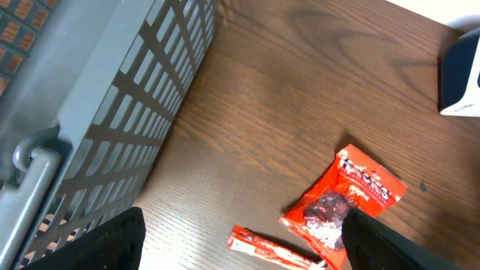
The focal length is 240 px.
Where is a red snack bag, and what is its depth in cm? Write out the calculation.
Location: (357, 184)
Opposite edges: (309, 244), (379, 165)
Apparent size = sqrt((379 - 309)**2 + (244 - 165)**2) = 106 px
Actual size ~ 15.5 cm
Depth = focal length * actual size / apparent size = 240 * 15.5 / 106 = 35.1 cm
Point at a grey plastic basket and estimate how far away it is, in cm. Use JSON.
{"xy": [117, 109], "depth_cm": 16.4}
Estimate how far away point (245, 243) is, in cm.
35.9
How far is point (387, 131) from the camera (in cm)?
39.0
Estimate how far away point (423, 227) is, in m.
0.374
